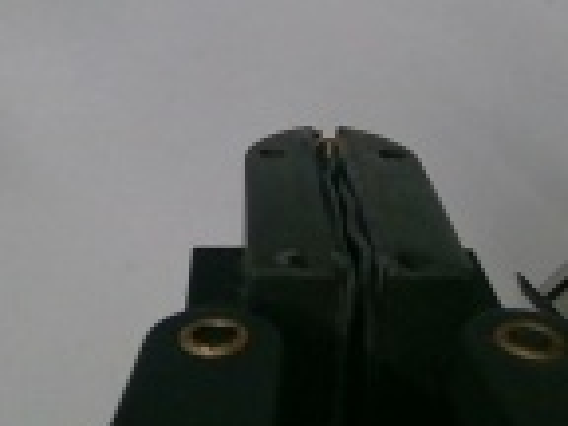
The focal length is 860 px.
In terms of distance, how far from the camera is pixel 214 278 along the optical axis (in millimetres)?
90

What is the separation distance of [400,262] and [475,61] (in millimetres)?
176

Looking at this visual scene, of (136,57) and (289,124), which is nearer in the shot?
(289,124)

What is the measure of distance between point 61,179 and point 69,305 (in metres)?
0.041

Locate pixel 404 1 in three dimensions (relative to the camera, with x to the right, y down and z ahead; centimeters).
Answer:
(3.6, -6.3, 25.5)

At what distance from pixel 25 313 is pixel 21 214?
0.032m

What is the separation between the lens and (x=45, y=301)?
249 millimetres

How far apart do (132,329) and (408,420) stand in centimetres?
17.0

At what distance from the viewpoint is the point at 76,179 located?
0.261 m

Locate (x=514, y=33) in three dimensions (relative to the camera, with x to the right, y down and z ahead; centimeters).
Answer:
(6.5, -5.1, 24.2)

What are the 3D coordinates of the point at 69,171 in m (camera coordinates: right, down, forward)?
(-0.067, -0.013, 0.263)

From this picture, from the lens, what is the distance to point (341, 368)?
0.080 m

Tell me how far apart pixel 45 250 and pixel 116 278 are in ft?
0.086

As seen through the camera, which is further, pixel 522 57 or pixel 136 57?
pixel 136 57

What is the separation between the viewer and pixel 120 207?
0.835 feet

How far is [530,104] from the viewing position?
23.4 cm

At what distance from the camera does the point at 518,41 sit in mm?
241

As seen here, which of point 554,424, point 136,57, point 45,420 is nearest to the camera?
point 554,424

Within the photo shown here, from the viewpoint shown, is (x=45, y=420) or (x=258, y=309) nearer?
(x=258, y=309)

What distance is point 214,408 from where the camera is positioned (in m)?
0.063

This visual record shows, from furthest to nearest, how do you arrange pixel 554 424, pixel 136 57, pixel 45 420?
pixel 136 57 > pixel 45 420 > pixel 554 424

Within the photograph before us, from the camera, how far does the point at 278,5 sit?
0.266m
